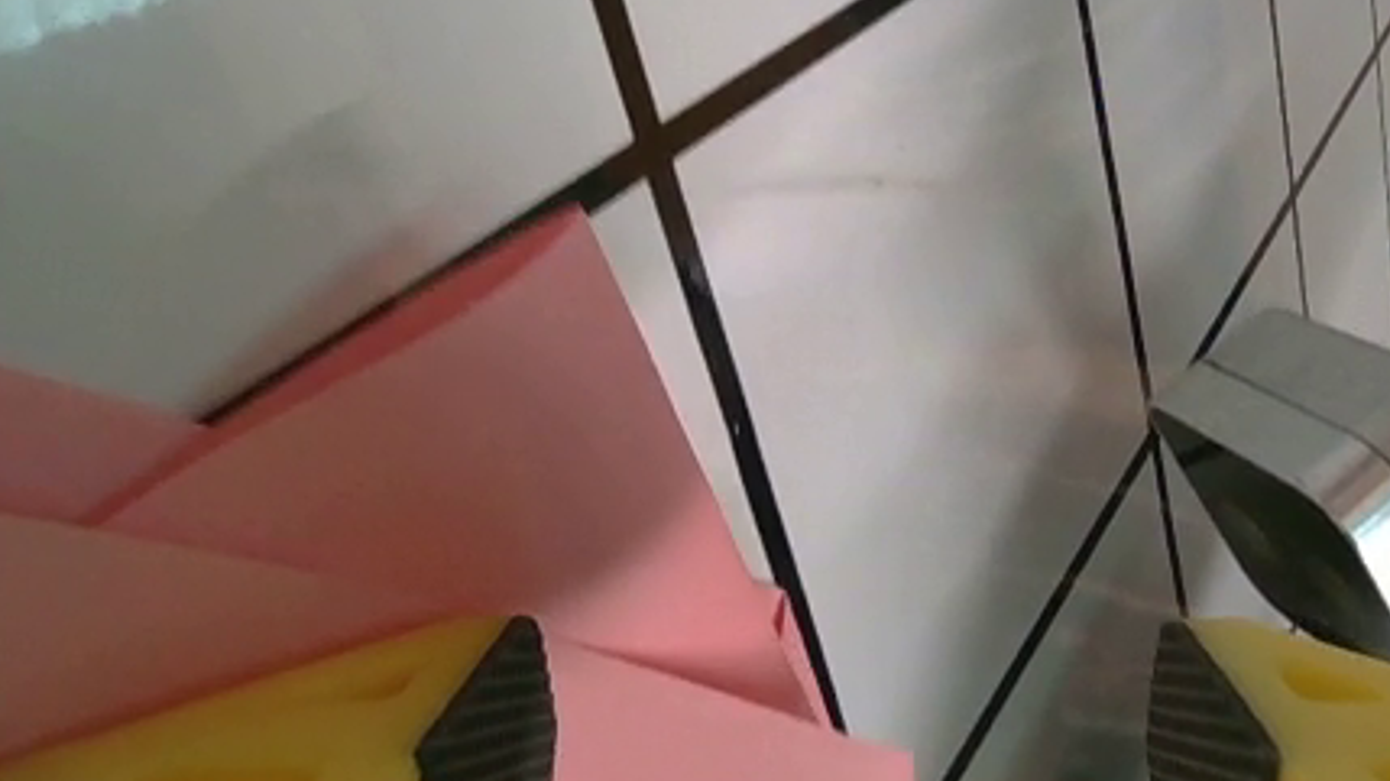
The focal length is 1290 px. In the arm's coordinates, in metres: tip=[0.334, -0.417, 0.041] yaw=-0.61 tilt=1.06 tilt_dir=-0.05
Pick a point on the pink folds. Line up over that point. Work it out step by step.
Pink folds: at (448, 494)
Going straight down, the gripper lands at: (566, 611)
Gap right in the image ≈ -0.012 m
Gap up in the image ≈ 0.012 m
Image right, in the arm's axes = (cos(yaw), sin(yaw)) = (cos(-0.61), sin(-0.61)) = (0.820, -0.573)
Image up, in the arm's axes = (-sin(yaw), cos(yaw)) = (0.573, 0.820)
Move = gap right · image right + gap up · image up = -0.012 · (0.820, -0.573) + 0.012 · (0.573, 0.820) = (-0.003, 0.017) m
Target = tip + move = (0.334, -0.417) + (-0.003, 0.017) = (0.331, -0.400) m
Distance to move = √((-0.003)² + 0.017²) = 0.017 m
Already lined up (within 0.02 m)? 0.017 < 0.02, so yes
